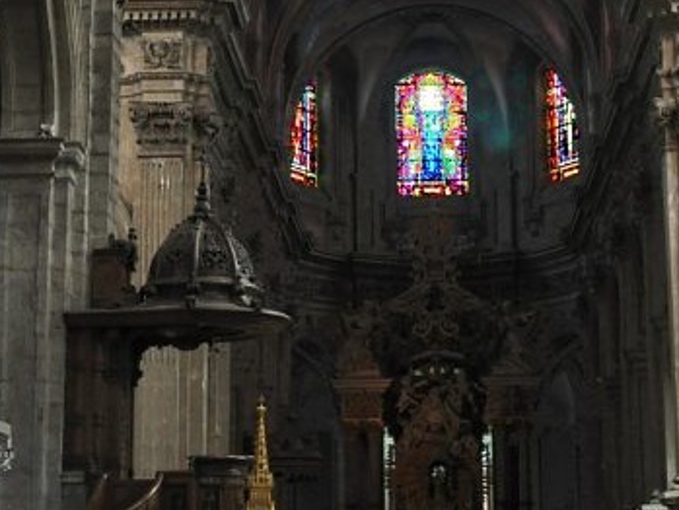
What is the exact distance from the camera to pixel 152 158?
2735 centimetres

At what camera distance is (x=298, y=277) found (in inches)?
1756

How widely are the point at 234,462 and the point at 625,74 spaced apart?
14189 millimetres

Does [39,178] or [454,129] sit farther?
[454,129]

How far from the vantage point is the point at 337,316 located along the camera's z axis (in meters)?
45.9

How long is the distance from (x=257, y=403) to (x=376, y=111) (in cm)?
1314

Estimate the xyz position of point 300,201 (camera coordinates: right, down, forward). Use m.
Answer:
(-0.94, -1.31, 46.16)

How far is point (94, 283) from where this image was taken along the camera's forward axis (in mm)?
19107

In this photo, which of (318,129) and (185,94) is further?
(318,129)

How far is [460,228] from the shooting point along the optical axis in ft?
157

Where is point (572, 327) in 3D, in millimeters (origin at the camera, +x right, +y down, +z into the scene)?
(5547, 1734, 44879)

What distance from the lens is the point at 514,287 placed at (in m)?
46.5

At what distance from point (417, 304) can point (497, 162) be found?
6.04 meters

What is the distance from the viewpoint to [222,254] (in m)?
19.3

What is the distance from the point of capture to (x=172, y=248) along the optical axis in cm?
1935

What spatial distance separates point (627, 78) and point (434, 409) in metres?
13.9

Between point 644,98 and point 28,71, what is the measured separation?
13965 millimetres

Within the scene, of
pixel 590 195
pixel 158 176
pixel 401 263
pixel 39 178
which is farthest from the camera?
pixel 401 263

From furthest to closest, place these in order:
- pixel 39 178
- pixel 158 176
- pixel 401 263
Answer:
pixel 401 263 > pixel 158 176 > pixel 39 178

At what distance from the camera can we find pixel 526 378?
1696 inches

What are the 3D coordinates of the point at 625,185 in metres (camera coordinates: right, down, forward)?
(5.12, -1.23, 33.68)

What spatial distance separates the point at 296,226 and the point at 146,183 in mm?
16235

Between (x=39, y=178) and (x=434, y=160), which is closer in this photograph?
(x=39, y=178)
